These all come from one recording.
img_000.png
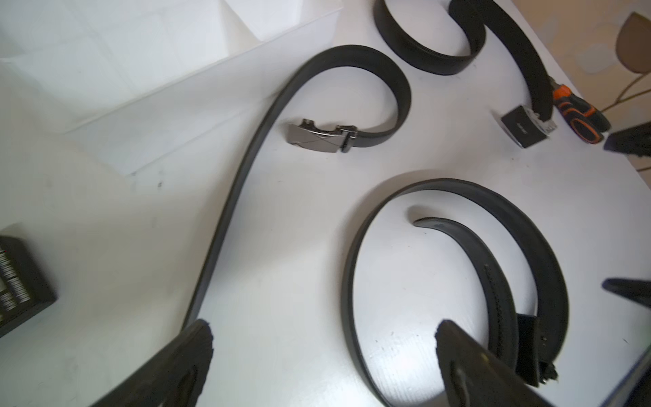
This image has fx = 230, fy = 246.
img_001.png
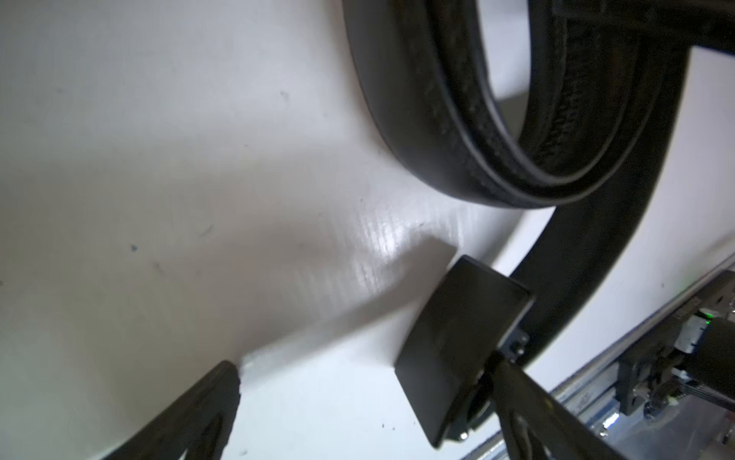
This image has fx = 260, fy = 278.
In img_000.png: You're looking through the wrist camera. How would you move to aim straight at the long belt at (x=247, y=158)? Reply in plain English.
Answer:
The gripper is lined up with the long belt at (x=247, y=158) once it moves 3.3 inches to the left and 0.6 inches up.
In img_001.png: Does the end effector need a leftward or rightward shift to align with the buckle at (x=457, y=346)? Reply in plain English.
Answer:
With the gripper as reference, the buckle at (x=457, y=346) sits to the right.
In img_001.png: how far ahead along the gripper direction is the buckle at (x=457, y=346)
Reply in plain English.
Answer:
Ignoring sideways offset, the buckle at (x=457, y=346) is ahead of the fingertips along the gripper's pointing direction by 0.4 inches.
